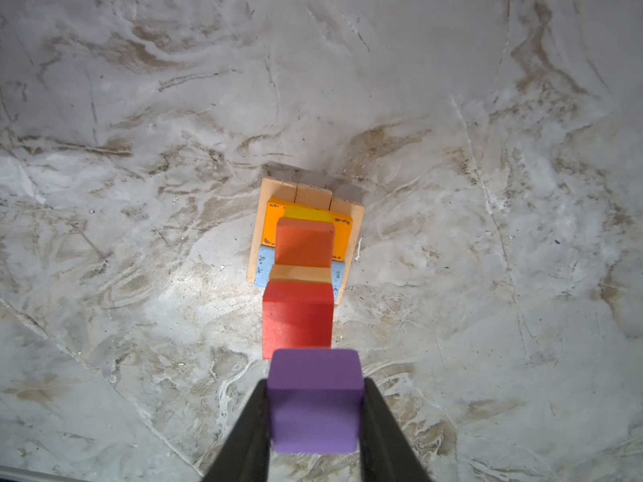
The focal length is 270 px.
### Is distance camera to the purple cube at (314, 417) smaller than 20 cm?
Yes.

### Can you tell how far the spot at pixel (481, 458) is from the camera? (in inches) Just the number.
11.3

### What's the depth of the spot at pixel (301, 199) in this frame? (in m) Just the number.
0.188

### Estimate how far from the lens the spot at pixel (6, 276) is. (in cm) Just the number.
21.4

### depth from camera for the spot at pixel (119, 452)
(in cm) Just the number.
27.2

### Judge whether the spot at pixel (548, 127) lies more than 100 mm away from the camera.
Yes.

